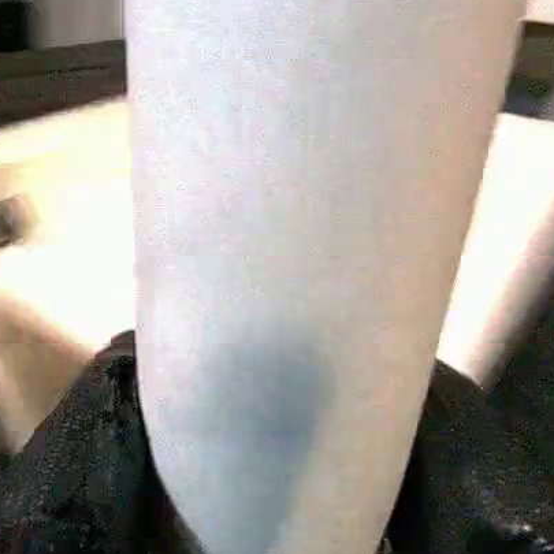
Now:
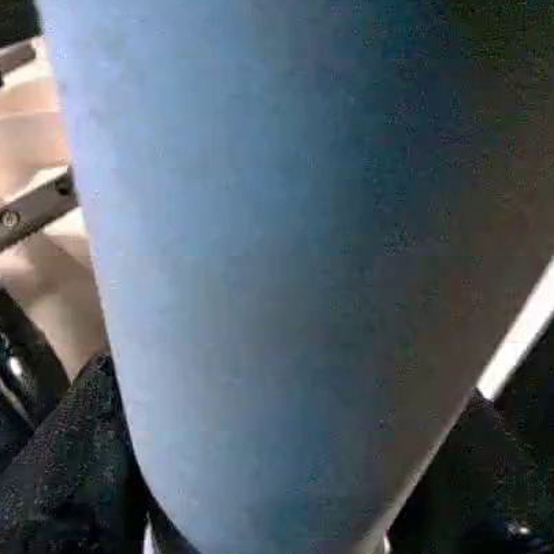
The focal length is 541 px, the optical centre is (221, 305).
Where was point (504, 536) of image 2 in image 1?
on the gripper
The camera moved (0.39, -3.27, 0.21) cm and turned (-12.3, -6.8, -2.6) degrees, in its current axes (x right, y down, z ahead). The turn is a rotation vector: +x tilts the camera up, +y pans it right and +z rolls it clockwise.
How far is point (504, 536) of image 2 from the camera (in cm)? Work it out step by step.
In image 1: it moves with the camera, so can't triangulate
Estimated depth ≈ 6.7 cm
